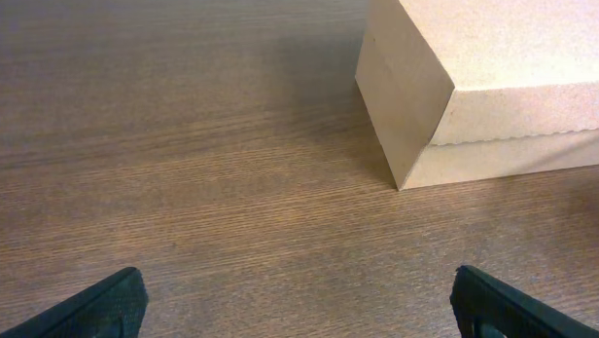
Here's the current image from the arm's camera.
[request] Depth to the spot at x=252, y=99, please. (in meters)
[reply] 0.290 metres
[request] Please tell me the depth of the spot at x=401, y=226 as seen from the camera. (in meters)
[reply] 0.222 metres
[request] At what distance from the camera does the spot at x=351, y=156 appear (meters)?
[reply] 0.256 metres
[request] 0.11 metres — is the spot at x=406, y=161 closer than that to the camera? Reply YES or NO.
[reply] NO
[request] What's the additional depth of the spot at x=99, y=19 compared with the spot at x=24, y=114 (meters)?
[reply] 0.085 metres
[request] need distance the spot at x=421, y=221 to the spot at x=24, y=114
(in meters)
[reply] 0.338 metres
[request] Need depth of the spot at x=421, y=221 from the camera. (in meters)
[reply] 0.224 metres
